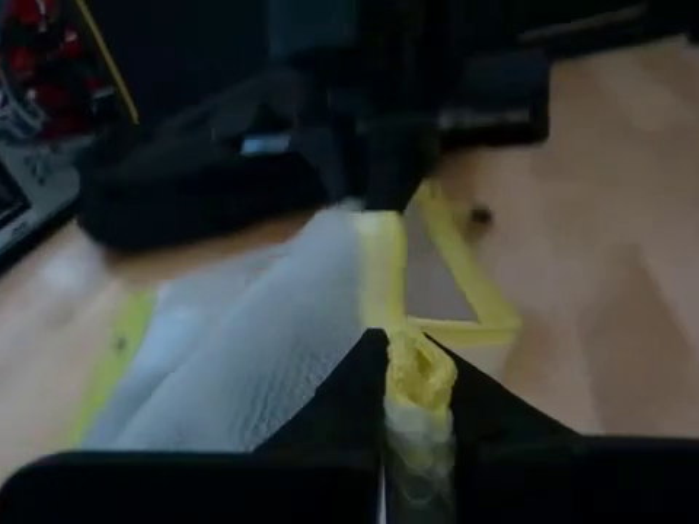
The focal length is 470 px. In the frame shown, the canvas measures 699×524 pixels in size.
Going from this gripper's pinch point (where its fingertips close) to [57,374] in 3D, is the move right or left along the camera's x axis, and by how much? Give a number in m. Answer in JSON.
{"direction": "left", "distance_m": 0.207}

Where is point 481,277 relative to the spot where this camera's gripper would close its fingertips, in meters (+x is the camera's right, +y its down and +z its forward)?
(0.071, -0.011, 0.175)

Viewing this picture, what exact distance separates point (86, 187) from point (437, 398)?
1.502ft

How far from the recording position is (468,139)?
0.266 meters

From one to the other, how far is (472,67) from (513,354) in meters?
0.143

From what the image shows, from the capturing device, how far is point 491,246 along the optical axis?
1.012 feet

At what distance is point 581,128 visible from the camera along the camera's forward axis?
419 mm

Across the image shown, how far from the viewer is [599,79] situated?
0.505 m

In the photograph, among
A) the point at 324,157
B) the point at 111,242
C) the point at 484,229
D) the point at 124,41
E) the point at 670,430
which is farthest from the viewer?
the point at 124,41

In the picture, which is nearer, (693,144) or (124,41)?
(693,144)

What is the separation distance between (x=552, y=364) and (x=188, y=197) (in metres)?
0.318

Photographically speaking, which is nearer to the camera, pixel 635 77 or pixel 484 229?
pixel 484 229

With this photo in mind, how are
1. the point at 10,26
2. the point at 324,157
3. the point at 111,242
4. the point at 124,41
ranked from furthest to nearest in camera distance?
the point at 10,26 → the point at 124,41 → the point at 111,242 → the point at 324,157

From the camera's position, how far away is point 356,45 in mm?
210

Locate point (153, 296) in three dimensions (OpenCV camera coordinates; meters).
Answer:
(-0.153, 0.027, 0.364)

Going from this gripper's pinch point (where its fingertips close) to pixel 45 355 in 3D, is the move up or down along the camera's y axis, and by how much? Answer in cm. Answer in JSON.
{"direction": "down", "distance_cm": 4.8}

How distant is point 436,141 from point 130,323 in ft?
0.826

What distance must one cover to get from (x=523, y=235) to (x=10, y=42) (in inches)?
131.72

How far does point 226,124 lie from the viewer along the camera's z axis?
285 mm

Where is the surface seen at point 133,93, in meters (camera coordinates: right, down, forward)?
(-0.703, -0.546, 1.516)

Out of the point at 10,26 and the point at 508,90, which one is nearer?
the point at 508,90

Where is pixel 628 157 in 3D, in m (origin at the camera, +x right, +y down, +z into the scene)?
(0.210, -0.078, 0.357)

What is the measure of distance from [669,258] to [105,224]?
43.0 centimetres

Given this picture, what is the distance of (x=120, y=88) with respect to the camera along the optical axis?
1.521 meters

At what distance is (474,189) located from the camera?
0.378 m

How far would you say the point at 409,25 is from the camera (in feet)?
0.825

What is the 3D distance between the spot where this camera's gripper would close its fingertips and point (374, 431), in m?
0.049
